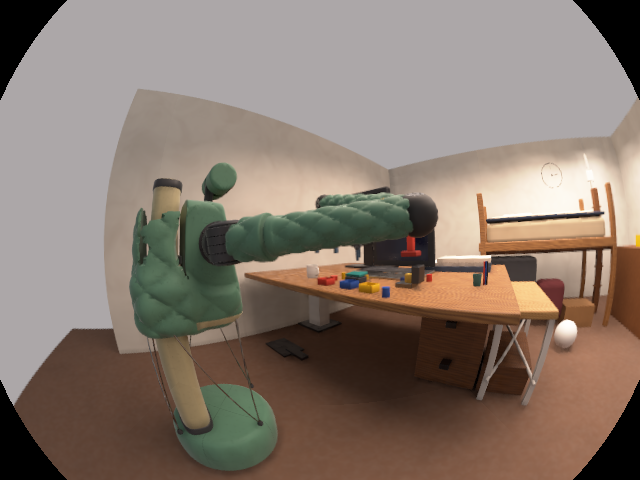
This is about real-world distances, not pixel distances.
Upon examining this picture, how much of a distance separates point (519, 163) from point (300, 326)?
4442 mm

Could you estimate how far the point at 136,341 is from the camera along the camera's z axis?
1.276 m

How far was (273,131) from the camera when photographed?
95.90 inches

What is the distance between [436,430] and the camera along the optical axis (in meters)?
0.655

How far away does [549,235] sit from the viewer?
1.298 meters

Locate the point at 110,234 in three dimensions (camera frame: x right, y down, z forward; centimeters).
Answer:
(-186.4, -4.9, 120.6)

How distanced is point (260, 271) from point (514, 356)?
248.5 centimetres

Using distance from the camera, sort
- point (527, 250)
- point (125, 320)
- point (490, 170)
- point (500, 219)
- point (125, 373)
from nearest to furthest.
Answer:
point (125, 373), point (125, 320), point (527, 250), point (500, 219), point (490, 170)

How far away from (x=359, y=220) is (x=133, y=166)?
2.141m

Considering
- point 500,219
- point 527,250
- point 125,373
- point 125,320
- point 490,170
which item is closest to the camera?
point 125,373

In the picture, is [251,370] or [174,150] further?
[174,150]

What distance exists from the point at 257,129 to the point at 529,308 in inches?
118.73

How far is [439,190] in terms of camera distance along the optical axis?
3565 millimetres

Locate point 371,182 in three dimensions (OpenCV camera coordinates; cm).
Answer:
(99.7, -111.3, 388.6)

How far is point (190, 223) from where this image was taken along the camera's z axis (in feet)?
1.973

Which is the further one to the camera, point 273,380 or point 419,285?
point 273,380

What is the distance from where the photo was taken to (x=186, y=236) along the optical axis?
591mm

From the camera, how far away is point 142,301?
441 millimetres

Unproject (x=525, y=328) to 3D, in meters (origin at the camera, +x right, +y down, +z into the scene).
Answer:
(1.784, 0.768, 1.078)

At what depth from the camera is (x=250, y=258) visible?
53.9 centimetres

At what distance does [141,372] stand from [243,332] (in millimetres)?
1220

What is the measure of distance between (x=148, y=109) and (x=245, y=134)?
121.4cm

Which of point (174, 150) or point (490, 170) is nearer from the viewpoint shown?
point (174, 150)
